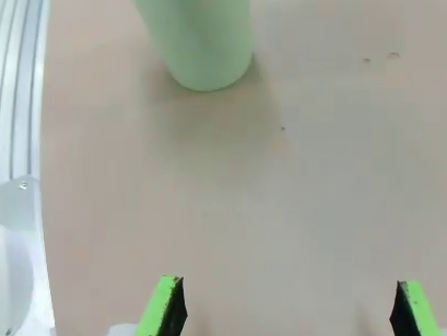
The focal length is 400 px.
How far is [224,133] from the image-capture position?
0.275 meters

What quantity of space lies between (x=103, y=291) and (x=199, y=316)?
6.6 cm

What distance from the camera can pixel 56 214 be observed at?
272mm

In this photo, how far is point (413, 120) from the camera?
25.8 centimetres

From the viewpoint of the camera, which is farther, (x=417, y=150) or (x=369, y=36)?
(x=369, y=36)

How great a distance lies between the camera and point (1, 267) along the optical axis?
0.367 m

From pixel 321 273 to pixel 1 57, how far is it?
58.8 centimetres

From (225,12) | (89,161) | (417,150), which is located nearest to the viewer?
(225,12)

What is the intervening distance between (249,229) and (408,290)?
0.442 ft

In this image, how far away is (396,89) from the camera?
270 mm

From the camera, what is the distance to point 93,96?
1.017ft

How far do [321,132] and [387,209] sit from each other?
0.225ft

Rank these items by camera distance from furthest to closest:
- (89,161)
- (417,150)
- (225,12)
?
(89,161), (417,150), (225,12)

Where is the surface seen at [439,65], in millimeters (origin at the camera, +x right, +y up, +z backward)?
(170, 82, -274)

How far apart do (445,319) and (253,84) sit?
0.210 metres

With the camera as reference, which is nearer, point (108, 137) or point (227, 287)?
point (227, 287)

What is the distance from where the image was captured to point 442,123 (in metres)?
0.253

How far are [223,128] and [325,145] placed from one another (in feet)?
0.234

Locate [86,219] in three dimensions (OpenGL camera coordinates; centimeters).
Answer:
(-9.6, -3.6, -26.6)

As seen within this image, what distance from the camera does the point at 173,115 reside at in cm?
28.9

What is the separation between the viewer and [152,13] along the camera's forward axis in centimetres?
21.8

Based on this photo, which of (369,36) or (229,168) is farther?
(369,36)

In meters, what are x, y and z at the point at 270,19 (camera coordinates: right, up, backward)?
(0.038, 0.124, -0.314)
